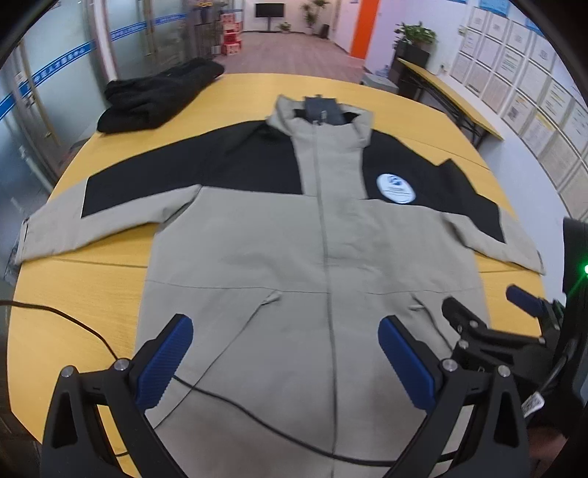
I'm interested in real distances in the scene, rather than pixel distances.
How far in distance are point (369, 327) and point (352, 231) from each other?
0.447 ft

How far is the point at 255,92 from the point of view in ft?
1.814

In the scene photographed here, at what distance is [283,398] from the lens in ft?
0.694

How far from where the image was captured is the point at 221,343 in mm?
236

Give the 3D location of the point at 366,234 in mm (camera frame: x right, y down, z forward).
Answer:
(119, -26, 315)

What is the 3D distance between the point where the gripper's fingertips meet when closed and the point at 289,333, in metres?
0.131

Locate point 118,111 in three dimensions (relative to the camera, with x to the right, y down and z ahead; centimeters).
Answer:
(-46.8, -39.1, 40.5)

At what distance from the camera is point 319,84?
627mm

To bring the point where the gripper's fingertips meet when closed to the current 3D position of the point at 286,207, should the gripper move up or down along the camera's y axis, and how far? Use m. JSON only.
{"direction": "up", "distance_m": 0.099}

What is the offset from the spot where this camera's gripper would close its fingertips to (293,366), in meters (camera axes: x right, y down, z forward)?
(0.009, 0.093, 0.099)

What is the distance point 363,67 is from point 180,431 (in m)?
5.007

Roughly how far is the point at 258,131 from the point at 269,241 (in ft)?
0.818

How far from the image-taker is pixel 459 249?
1.078ft

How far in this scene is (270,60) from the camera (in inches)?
108.38

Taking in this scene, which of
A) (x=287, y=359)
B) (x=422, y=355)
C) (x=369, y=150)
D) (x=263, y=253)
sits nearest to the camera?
(x=422, y=355)

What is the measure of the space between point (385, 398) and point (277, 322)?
168mm

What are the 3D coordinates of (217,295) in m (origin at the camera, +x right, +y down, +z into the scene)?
(-0.084, 0.053, 0.263)

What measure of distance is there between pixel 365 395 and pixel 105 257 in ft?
1.380

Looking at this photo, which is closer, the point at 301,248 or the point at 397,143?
the point at 301,248

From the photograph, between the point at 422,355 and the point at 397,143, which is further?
the point at 397,143

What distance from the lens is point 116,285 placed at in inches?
10.13

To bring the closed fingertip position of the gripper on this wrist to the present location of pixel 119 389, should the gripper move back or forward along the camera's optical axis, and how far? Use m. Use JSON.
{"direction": "back", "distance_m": 0.082}

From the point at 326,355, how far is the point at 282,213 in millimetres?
197

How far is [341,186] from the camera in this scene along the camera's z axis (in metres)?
0.350

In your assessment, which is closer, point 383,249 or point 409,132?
point 383,249

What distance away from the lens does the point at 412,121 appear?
571mm

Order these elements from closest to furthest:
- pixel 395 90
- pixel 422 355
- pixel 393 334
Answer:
pixel 422 355
pixel 393 334
pixel 395 90
